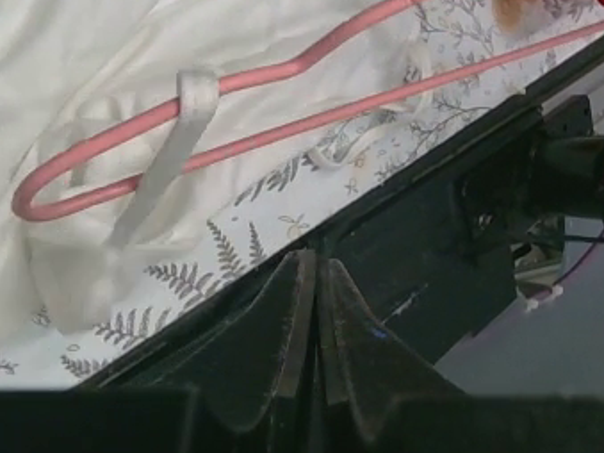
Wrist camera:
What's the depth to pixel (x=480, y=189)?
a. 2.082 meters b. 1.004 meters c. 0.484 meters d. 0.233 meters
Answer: c
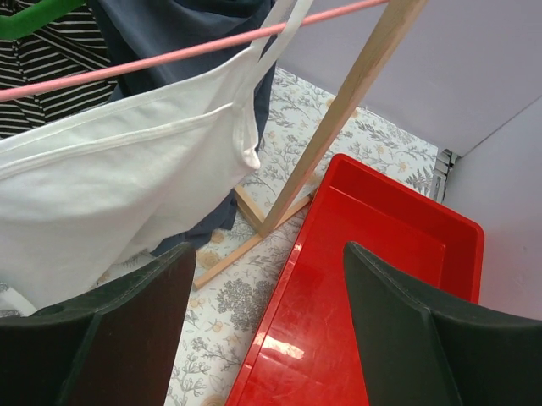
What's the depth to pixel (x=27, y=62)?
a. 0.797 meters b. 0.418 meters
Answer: b
